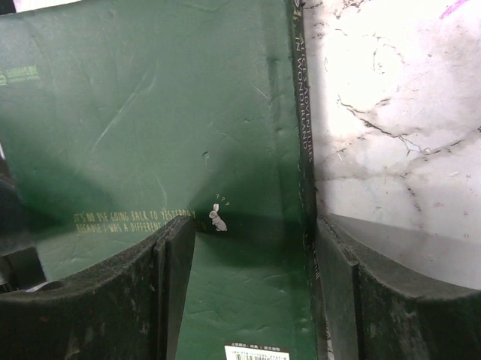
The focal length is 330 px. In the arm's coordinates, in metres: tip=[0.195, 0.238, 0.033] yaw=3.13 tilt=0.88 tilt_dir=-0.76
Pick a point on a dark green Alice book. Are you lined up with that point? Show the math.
Dark green Alice book: at (146, 94)
Spot straight below the gripper: (253, 223)
Error right in the picture ≈ -0.039 m
Error up in the picture ≈ 0.058 m
Picture right, in the arm's axes = (cos(yaw), sin(yaw)) = (cos(3.13), sin(3.13)) = (-1.000, 0.012)
Picture up, in the arm's axes = (-sin(yaw), cos(yaw)) = (-0.012, -1.000)
Move = error right * picture right + error up * picture up = -0.039 * (-1.000, 0.012) + 0.058 * (-0.012, -1.000) = (0.038, -0.058) m
New position = tip + move = (0.195, 0.238) + (0.038, -0.058) = (0.233, 0.180) m
Distance to move = sqrt(0.038^2 + (-0.058)^2) = 0.069 m
Lined up (within 0.02 m)? 0.069 >= 0.02, so no
